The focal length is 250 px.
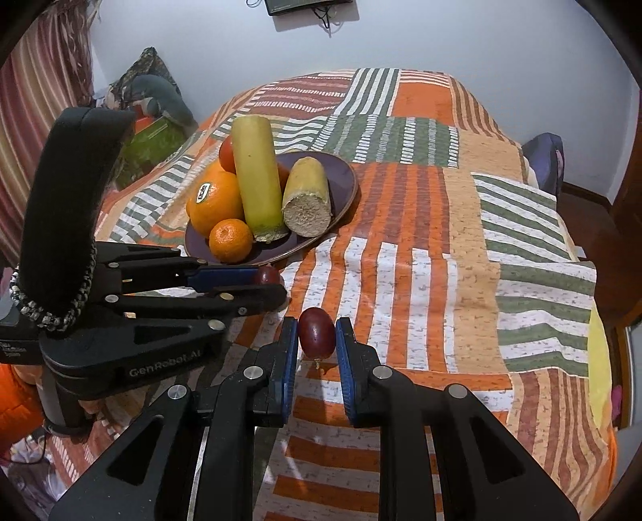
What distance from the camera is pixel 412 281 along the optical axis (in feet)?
0.503

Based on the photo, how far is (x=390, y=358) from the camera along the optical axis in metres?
0.128

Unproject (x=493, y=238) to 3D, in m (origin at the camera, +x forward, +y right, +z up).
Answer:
(0.172, 0.155, 0.023)

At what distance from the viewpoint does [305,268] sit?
18.4 centimetres

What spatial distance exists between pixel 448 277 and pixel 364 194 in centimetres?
12.3

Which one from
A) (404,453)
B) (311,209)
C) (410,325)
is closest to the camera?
(404,453)

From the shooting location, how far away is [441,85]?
1.253 ft

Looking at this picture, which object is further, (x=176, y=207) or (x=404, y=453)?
(x=176, y=207)

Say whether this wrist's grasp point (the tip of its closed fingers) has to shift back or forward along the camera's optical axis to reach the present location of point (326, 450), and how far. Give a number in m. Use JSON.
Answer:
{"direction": "back", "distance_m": 0.028}

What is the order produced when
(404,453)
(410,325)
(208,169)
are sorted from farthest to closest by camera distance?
(208,169) → (410,325) → (404,453)

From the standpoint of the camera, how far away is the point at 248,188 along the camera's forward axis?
19.6 cm

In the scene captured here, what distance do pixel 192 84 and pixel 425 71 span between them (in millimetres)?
1385

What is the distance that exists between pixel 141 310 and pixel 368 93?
518 millimetres

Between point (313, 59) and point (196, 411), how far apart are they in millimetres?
1375

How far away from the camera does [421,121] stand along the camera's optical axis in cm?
31.7

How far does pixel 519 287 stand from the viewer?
13.3 cm

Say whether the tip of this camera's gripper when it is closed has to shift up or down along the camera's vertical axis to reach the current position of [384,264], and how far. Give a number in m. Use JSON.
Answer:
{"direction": "up", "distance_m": 0.037}

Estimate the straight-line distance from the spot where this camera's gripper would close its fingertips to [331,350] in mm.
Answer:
18

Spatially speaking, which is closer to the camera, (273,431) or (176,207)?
(273,431)

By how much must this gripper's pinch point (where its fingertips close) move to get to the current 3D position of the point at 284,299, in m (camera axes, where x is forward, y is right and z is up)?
(0.035, -0.021, 0.014)

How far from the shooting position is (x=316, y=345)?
111 mm

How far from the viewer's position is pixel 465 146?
0.293m

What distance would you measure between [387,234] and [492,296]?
9.4cm

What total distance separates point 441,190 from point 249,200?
0.181 metres

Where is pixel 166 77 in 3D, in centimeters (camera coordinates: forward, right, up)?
(101.0, -92.9, 119.1)

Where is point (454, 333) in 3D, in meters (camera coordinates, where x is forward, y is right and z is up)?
(0.135, 0.089, -0.043)

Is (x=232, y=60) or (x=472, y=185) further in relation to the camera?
(x=232, y=60)
